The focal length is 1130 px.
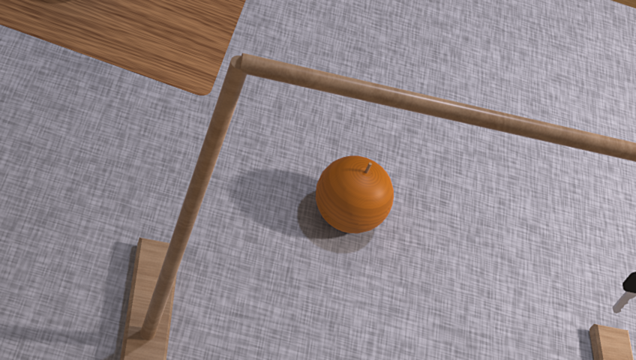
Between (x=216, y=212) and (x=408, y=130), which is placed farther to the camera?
(x=408, y=130)

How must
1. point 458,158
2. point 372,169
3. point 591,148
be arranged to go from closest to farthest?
1. point 591,148
2. point 372,169
3. point 458,158

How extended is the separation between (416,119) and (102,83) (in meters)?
0.27

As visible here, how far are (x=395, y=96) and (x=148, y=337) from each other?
0.28 metres

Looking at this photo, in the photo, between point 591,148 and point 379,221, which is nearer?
point 591,148

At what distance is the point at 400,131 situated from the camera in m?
0.98

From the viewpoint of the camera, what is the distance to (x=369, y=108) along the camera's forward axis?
98.4 centimetres

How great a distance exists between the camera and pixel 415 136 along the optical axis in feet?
3.21

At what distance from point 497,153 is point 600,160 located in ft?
0.34

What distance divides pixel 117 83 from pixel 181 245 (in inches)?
10.81

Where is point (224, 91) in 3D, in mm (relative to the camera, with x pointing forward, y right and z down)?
(582, -48, -45)

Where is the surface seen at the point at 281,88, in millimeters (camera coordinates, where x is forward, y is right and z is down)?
(968, -31, -78)

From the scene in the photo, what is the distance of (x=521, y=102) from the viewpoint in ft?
3.44

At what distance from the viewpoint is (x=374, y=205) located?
0.85m

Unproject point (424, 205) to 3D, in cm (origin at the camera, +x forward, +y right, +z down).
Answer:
(93.2, 8.8, 2.1)

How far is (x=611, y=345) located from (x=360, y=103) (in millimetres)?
292

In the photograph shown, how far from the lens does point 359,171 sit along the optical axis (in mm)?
857

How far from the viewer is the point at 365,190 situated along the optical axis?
2.789ft

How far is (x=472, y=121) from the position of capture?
594 millimetres

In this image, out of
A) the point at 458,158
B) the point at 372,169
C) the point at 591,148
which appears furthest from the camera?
the point at 458,158

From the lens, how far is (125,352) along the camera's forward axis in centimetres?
75.3
